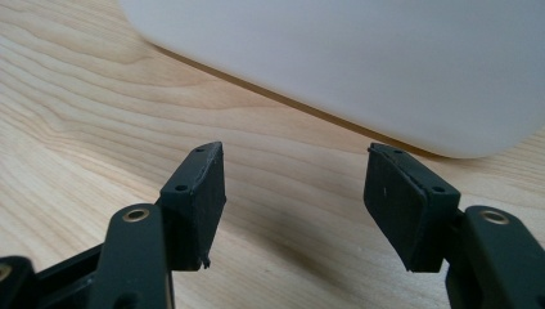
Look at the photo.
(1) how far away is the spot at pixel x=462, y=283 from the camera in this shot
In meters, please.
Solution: 0.066
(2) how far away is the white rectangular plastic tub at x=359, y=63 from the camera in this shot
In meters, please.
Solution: 0.116
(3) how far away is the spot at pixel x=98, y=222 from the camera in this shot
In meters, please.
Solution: 0.134
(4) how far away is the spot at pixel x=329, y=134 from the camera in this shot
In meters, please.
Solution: 0.155
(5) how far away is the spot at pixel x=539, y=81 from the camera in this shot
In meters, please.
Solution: 0.092
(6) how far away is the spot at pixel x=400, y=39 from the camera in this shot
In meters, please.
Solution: 0.099
